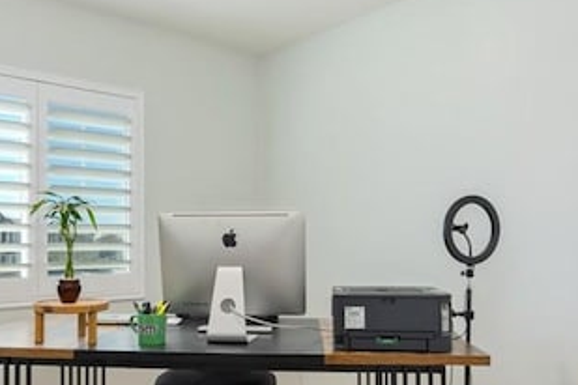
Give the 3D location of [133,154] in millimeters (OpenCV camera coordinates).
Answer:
(-1005, -235, 3447)

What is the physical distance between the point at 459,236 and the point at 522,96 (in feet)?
2.44

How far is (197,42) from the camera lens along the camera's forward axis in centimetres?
385

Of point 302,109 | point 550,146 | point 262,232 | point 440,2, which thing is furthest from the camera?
point 302,109

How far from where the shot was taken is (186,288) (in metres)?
2.16

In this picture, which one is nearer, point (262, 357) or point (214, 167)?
point (262, 357)

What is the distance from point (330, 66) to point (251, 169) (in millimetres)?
976

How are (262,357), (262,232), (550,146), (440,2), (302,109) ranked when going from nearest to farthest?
(262,357)
(262,232)
(550,146)
(440,2)
(302,109)

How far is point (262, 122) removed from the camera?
4.18 metres

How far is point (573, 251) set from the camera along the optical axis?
7.97 ft

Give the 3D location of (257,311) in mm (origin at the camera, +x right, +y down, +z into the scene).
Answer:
(-131, 488, 2123)

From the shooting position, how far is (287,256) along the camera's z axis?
213cm

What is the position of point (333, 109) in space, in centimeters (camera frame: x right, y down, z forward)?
(29, -53, 363)

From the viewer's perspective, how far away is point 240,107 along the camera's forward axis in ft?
13.5

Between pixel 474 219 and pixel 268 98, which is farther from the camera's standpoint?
pixel 268 98

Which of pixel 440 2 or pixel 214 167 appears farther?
pixel 214 167

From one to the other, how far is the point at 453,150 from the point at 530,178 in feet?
1.46

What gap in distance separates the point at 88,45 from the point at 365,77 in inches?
67.1

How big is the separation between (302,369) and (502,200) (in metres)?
1.52

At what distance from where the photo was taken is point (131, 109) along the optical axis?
3.47 m

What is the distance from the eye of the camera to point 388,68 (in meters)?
3.31

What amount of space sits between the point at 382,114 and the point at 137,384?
230 cm

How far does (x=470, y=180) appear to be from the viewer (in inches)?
112
